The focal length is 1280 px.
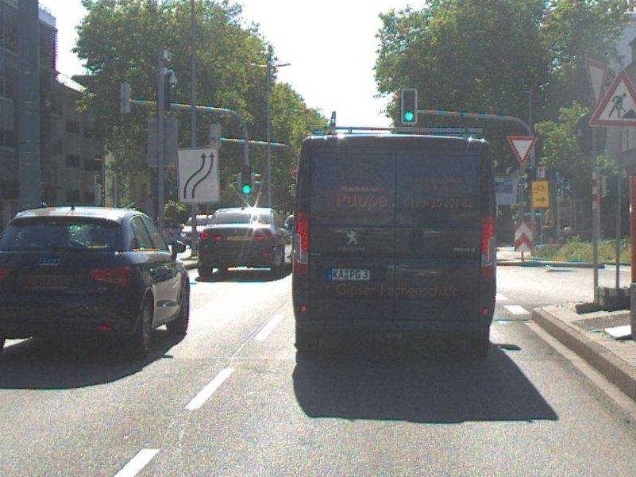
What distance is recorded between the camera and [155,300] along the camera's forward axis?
42.8 feet

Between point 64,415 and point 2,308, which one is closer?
point 64,415

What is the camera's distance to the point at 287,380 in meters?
11.3

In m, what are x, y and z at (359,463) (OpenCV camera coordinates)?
(0.25, 1.28, 7.66)

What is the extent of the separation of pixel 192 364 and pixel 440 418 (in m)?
3.72

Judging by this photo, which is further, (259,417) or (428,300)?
(428,300)

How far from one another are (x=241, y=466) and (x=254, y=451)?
0.43m

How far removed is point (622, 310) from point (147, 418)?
801 centimetres

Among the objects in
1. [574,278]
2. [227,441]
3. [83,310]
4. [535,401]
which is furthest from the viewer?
[574,278]

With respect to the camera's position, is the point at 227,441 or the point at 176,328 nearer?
the point at 227,441

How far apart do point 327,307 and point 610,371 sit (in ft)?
8.94

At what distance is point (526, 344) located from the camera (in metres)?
14.1

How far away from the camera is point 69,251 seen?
11.9 m

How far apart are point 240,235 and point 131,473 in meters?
19.4

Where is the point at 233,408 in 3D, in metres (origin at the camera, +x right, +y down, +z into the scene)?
(-0.62, 1.21, 9.68)

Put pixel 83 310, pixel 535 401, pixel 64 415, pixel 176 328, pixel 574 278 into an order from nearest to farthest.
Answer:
pixel 64 415 < pixel 535 401 < pixel 83 310 < pixel 176 328 < pixel 574 278

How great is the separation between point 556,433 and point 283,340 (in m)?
6.04

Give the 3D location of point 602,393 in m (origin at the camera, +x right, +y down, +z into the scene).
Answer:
(2.34, 1.22, 10.49)

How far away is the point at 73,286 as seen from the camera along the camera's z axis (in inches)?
465

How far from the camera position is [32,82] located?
21.0 m

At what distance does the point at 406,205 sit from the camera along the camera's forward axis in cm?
1223

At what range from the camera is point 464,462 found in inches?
307

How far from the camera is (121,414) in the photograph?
30.9 feet
